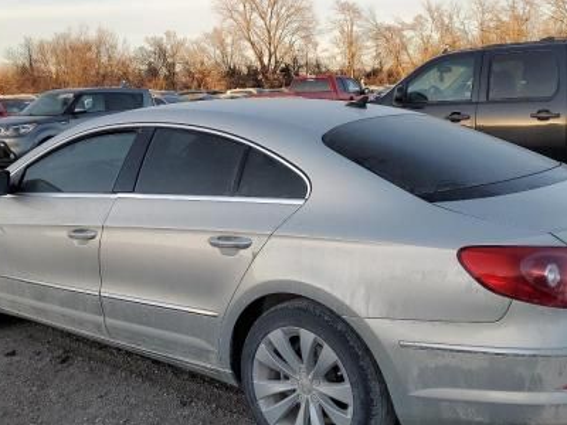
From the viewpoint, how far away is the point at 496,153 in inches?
136

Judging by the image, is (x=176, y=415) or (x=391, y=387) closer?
(x=391, y=387)

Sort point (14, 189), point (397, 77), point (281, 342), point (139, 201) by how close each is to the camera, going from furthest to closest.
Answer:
point (397, 77)
point (14, 189)
point (139, 201)
point (281, 342)

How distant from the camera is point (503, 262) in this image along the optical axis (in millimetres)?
2457

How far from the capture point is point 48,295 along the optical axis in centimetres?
393

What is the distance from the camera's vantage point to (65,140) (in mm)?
4049

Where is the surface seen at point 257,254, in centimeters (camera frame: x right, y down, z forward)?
(-11, 18, 294)

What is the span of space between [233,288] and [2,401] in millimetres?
1533

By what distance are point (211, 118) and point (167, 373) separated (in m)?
1.48

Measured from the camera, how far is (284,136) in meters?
3.16

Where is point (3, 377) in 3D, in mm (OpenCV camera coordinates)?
(-1591, 938, 3900)

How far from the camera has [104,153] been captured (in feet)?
12.5

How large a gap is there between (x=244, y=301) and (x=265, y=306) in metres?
0.10

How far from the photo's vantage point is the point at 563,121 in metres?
7.20

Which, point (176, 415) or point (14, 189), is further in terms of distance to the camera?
point (14, 189)

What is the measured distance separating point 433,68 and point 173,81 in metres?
68.7

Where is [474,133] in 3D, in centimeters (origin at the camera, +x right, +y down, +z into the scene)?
(101, -42, 373)

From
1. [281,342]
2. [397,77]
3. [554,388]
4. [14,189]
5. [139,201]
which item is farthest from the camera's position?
[397,77]

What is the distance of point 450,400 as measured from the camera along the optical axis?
2.56 m

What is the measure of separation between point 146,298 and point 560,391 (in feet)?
6.22

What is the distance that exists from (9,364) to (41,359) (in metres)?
0.19

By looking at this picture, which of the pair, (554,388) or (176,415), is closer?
(554,388)

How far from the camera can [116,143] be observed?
12.5ft
